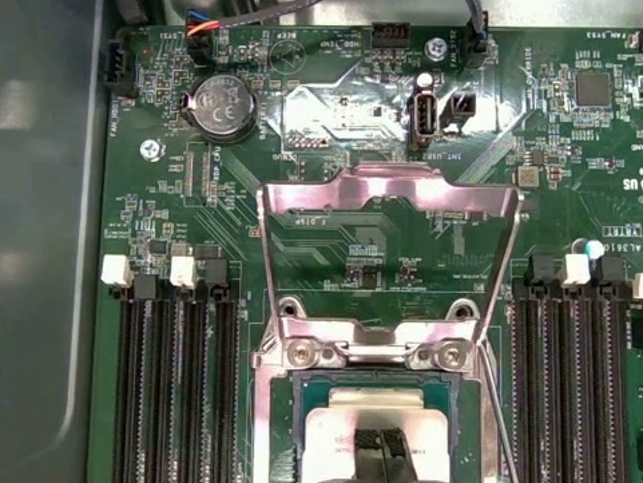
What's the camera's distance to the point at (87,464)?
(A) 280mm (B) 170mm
(B) 170mm
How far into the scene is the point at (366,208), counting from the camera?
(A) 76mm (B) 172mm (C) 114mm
(B) 172mm
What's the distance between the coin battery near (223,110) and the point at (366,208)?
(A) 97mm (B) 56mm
(B) 56mm
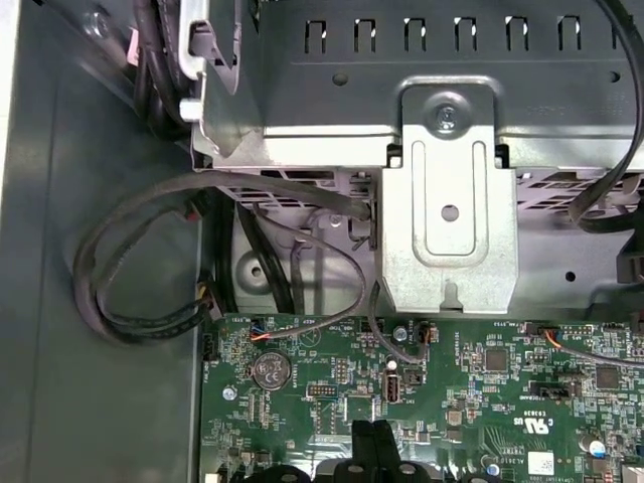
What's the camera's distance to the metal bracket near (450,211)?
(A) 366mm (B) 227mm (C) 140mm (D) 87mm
(C) 140mm
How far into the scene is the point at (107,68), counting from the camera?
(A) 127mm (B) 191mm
(A) 127mm
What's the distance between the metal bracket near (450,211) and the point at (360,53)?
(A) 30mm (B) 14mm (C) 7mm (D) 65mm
(D) 65mm
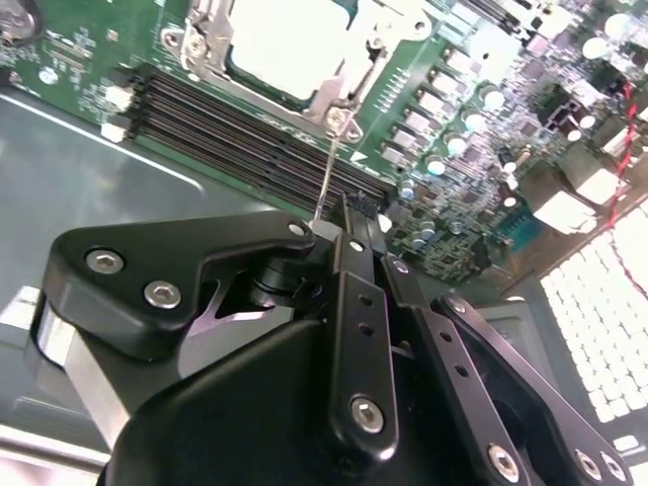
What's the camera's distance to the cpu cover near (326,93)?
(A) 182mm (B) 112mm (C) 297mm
(A) 182mm
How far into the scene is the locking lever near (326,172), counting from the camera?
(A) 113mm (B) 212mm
(B) 212mm
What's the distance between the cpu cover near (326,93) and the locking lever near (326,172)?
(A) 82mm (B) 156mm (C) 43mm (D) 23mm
(C) 43mm
